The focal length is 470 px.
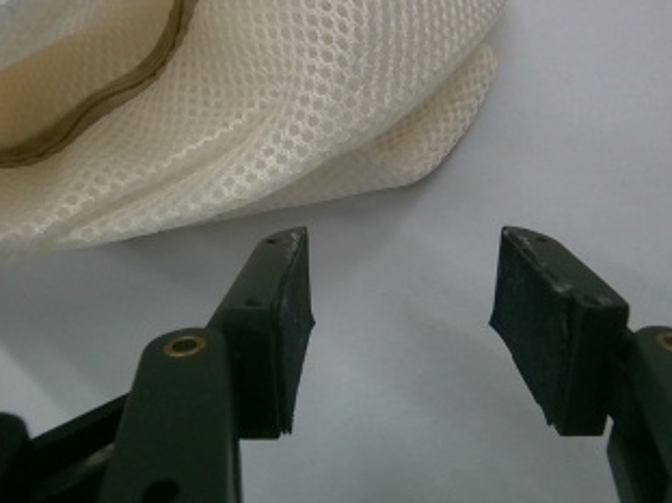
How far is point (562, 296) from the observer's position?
0.235 ft

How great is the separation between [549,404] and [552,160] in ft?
0.365

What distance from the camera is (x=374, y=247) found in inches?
6.40

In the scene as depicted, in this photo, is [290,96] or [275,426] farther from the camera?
[290,96]

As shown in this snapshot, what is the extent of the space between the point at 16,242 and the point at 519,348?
0.146 metres

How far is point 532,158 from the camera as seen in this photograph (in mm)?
163

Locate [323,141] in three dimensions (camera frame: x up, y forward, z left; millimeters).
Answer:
(31, 132, 3)

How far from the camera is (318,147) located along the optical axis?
132 mm

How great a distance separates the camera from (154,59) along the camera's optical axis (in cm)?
16.0

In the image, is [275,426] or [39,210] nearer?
[275,426]

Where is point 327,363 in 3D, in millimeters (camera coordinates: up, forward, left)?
(-35, 147, 2)

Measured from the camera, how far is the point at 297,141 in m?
0.132

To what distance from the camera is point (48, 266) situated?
7.70 inches

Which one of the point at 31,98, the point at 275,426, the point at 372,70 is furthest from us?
the point at 31,98

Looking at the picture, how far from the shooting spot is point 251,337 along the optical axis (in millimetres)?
73

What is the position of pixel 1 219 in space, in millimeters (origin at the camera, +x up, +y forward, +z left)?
(10, 149, 100)

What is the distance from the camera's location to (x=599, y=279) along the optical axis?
74 millimetres

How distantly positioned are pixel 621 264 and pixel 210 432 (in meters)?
0.130

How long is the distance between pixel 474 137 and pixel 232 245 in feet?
0.327

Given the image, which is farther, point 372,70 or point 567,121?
point 567,121

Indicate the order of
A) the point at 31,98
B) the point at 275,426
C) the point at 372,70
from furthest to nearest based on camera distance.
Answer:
the point at 31,98, the point at 372,70, the point at 275,426

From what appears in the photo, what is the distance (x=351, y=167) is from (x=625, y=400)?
108mm

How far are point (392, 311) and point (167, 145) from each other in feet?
0.282
